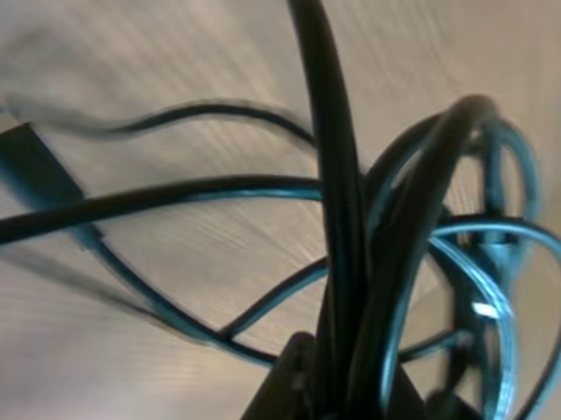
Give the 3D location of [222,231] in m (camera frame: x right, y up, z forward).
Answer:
(-0.039, -0.015, 0.363)

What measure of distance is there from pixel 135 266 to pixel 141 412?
0.241 metres

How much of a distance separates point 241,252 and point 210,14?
0.671 feet

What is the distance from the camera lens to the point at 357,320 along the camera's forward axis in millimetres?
79

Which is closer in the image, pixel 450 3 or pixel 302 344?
pixel 302 344

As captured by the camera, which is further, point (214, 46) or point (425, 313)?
point (425, 313)

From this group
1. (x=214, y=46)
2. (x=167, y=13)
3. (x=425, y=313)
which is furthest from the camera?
(x=425, y=313)

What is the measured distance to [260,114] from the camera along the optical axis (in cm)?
29.5

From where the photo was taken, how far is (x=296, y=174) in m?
0.357

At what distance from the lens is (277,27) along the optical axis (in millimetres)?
254

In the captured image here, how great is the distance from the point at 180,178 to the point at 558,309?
62.4 centimetres

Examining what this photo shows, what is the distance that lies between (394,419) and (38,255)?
0.880ft

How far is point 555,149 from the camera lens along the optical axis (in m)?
0.612

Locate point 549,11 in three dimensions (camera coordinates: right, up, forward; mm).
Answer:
(213, 158, 371)

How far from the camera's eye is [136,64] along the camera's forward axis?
0.233 metres

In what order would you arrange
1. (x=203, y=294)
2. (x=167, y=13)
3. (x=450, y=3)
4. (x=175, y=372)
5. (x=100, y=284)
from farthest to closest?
(x=175, y=372) > (x=203, y=294) > (x=100, y=284) > (x=450, y=3) > (x=167, y=13)

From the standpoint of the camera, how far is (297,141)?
0.332 m

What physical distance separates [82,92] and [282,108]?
0.112 meters

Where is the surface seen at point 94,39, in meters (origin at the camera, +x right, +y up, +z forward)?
(-0.075, 0.070, 0.216)

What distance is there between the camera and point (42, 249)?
29.0 cm

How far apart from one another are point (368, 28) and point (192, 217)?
0.159 m

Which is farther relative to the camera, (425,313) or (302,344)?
(425,313)

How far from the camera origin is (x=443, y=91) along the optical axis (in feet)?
1.232
